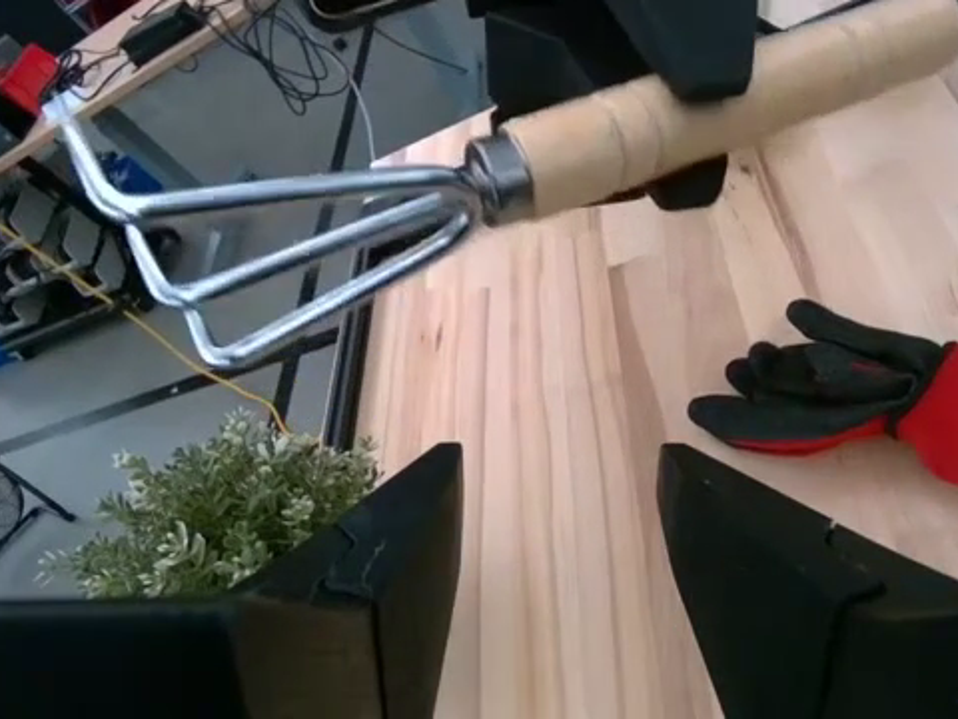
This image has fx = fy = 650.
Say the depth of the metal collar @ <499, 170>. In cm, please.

Approx. 10.7 centimeters

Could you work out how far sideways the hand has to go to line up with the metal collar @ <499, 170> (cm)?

1.1 centimeters left

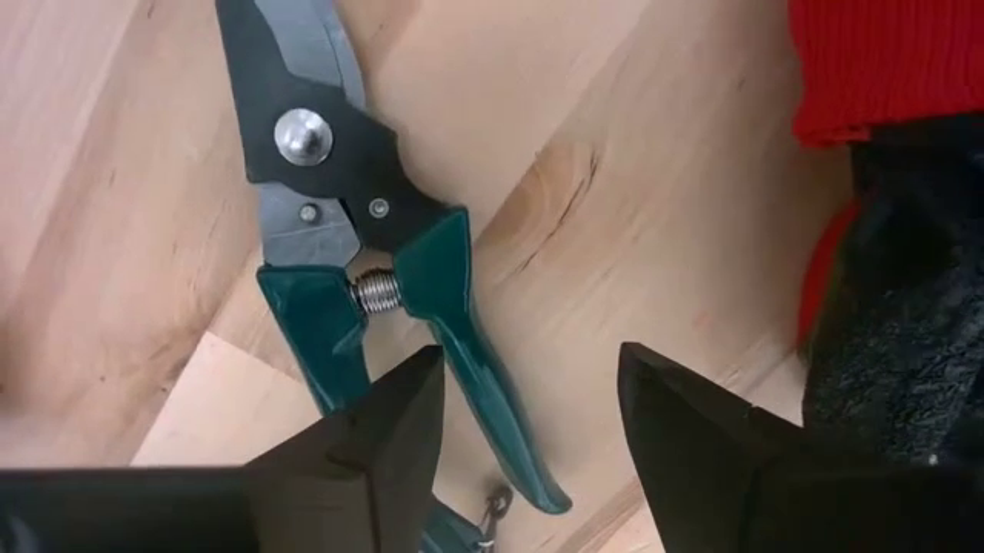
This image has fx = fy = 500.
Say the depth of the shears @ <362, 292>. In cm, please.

Approx. 11.5 centimeters

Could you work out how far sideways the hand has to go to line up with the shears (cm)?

4.0 centimeters left

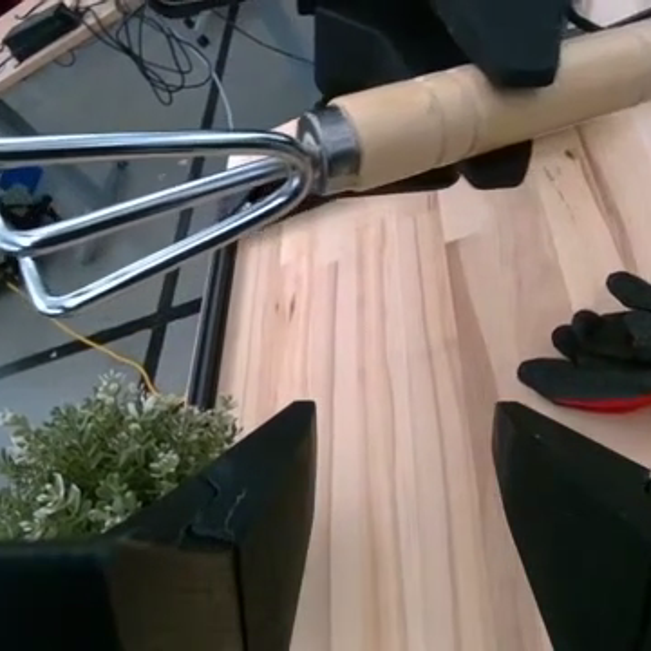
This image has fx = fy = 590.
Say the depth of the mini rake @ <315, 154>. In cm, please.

Approx. 10.4 centimeters

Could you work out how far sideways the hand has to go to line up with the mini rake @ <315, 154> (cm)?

1.7 centimeters left

